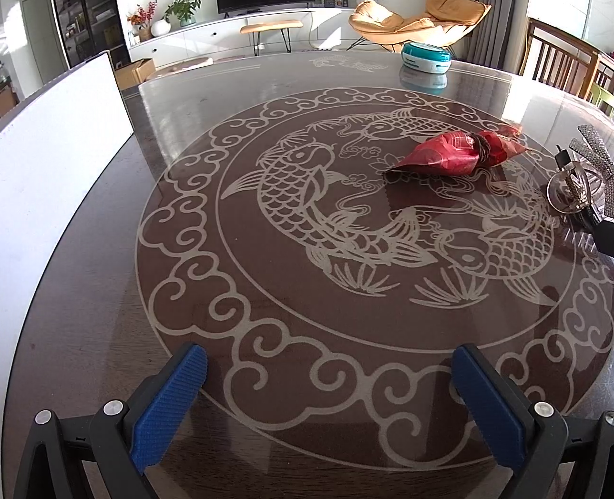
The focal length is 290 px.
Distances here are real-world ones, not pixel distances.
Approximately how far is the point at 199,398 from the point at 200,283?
0.188ft

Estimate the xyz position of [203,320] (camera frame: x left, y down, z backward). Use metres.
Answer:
(0.049, 0.032, -0.128)

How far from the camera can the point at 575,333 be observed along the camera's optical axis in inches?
4.10

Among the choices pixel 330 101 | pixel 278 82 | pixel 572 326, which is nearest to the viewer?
pixel 572 326

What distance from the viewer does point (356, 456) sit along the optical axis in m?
0.088

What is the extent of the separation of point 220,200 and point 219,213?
0.012 meters

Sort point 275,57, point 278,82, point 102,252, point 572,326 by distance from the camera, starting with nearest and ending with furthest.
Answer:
point 572,326 < point 102,252 < point 278,82 < point 275,57

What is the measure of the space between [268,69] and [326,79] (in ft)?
0.331

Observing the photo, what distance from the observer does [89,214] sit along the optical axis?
7.38 inches

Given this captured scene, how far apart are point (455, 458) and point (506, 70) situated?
2.694m

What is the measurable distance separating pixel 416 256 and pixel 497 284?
4.7 centimetres

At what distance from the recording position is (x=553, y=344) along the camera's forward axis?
4.08 inches

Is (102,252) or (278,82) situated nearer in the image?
(102,252)

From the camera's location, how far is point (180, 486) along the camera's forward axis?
8.1cm

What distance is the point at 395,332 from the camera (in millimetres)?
119

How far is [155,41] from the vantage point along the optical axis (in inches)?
77.93

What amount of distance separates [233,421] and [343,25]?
9.227ft

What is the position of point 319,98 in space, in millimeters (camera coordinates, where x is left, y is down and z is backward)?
(-10, -152, -270)

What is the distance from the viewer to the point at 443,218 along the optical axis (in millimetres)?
159

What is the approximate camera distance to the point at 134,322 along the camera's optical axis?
0.421ft

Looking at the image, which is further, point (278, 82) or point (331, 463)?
point (278, 82)

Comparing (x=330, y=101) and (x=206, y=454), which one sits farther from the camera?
(x=330, y=101)

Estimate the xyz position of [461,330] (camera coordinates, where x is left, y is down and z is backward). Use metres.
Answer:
(-0.069, 0.036, -0.116)
